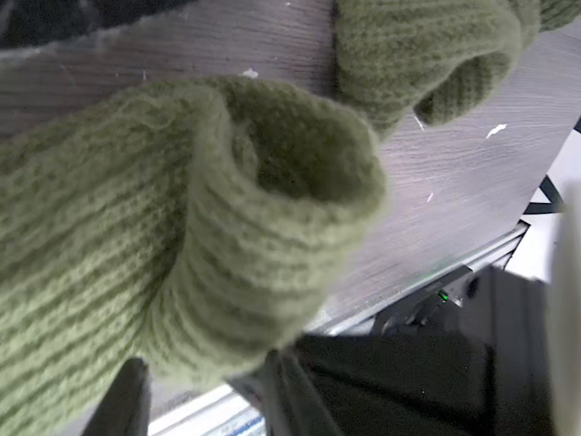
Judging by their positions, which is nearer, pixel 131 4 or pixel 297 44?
pixel 131 4

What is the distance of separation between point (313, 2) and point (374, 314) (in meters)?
0.31

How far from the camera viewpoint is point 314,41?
16.2 cm

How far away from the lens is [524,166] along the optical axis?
1.717ft

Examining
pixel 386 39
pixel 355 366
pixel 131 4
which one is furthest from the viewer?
pixel 386 39

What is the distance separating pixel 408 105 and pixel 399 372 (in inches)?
3.70

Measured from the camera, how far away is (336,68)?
182mm

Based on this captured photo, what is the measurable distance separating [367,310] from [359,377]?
27.1cm

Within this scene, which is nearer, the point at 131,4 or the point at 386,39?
the point at 131,4

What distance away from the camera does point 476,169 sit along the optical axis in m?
0.41

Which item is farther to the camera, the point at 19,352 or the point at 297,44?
the point at 297,44

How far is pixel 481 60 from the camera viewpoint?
19.3 centimetres

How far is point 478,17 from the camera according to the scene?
161mm

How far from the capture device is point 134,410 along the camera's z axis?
0.08 meters

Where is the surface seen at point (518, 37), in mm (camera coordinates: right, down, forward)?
(91, -71, 181)

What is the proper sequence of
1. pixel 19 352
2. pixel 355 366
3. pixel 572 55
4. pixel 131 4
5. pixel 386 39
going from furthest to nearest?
1. pixel 572 55
2. pixel 386 39
3. pixel 355 366
4. pixel 19 352
5. pixel 131 4

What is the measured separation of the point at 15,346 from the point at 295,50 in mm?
134

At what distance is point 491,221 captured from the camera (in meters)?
0.55

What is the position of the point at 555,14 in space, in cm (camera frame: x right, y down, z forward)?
(14.0, -10.5, 24.0)

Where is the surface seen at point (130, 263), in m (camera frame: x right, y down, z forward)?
(-0.046, 0.012, 0.110)

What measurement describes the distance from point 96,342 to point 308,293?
60 mm

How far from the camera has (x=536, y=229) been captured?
27.73 inches

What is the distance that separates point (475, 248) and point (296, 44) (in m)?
0.46
